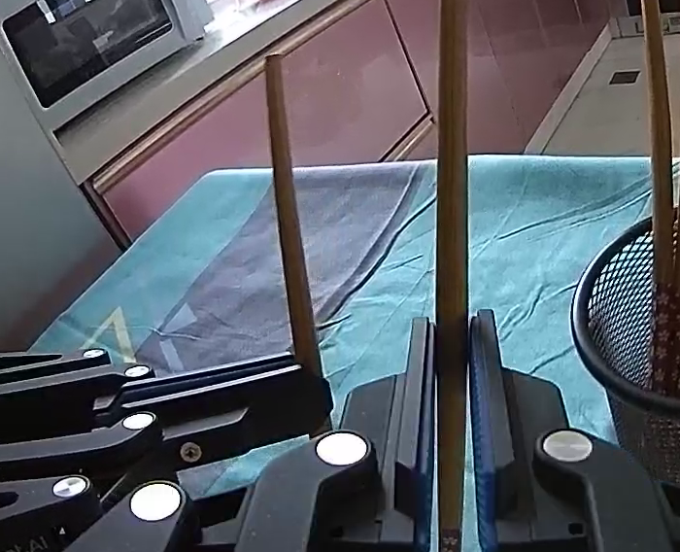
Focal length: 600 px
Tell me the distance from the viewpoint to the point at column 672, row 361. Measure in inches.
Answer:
roughly 7.2 in
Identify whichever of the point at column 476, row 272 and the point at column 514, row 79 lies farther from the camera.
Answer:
the point at column 514, row 79
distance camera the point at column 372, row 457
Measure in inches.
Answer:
roughly 3.3 in
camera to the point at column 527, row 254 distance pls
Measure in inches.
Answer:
roughly 13.6 in
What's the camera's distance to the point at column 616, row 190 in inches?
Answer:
roughly 13.4 in
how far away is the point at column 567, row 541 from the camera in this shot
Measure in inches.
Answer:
roughly 2.7 in
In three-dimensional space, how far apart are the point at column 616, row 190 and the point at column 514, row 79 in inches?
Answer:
roughly 54.8 in
